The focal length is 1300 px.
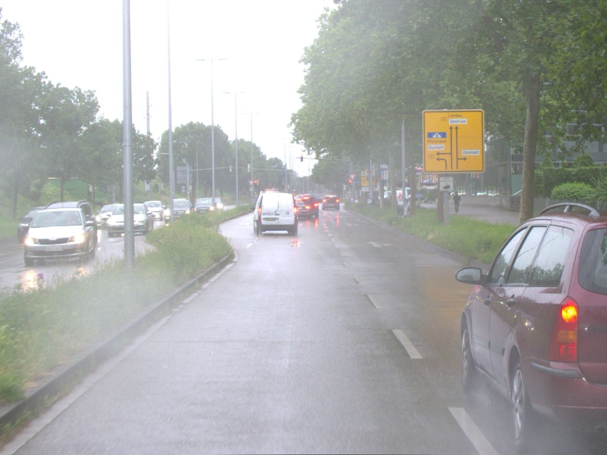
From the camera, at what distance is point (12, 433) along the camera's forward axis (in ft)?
27.0

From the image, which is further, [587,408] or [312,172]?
[312,172]

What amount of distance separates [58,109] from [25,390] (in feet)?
224

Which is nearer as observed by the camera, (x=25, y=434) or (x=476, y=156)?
(x=25, y=434)

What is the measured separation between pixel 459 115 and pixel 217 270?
1244 inches

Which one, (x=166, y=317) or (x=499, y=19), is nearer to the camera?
(x=166, y=317)

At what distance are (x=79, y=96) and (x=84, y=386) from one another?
6874cm

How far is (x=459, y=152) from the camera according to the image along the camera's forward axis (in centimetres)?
5494

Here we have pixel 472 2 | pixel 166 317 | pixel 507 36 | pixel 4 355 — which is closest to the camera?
pixel 4 355

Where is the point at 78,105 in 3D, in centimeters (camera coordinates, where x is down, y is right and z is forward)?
(-707, -1306, 7574)

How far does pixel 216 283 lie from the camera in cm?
2328

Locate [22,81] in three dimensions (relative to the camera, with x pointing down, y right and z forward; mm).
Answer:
(-6908, -13416, 62146)

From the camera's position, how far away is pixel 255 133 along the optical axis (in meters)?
55.2

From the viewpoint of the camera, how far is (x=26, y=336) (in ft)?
36.0

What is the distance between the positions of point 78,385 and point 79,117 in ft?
218

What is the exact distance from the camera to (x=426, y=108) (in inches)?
2443

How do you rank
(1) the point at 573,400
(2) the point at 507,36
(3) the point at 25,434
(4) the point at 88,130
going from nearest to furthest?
(1) the point at 573,400, (3) the point at 25,434, (2) the point at 507,36, (4) the point at 88,130

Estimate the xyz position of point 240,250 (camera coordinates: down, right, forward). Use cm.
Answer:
(58, -161, 3331)

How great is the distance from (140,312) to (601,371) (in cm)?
954

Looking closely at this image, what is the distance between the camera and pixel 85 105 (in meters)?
75.7

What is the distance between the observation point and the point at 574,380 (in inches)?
253

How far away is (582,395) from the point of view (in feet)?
21.4

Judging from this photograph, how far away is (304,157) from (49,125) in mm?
25718
